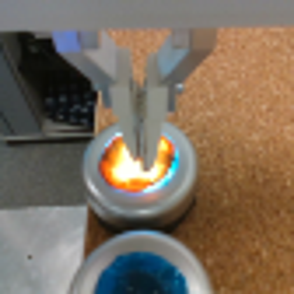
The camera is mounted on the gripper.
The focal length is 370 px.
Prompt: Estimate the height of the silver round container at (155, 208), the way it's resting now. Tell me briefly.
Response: I'd say 4 cm.

